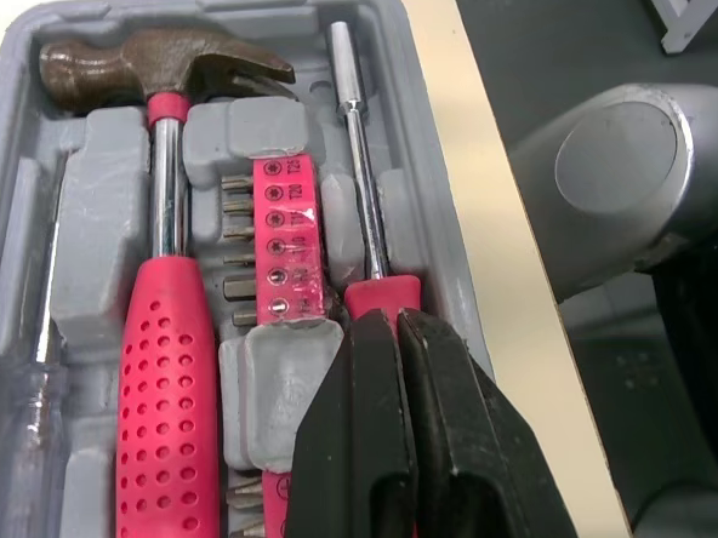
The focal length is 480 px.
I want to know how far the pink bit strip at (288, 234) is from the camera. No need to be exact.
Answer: 117 millimetres
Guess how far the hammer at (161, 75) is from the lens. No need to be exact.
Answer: 134 millimetres
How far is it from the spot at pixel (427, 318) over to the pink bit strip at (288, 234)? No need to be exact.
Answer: 45 millimetres
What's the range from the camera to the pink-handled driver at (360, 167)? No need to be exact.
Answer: 128 millimetres
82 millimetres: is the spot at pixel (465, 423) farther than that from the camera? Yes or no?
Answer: No
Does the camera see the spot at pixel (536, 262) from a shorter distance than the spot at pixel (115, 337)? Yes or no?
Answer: No
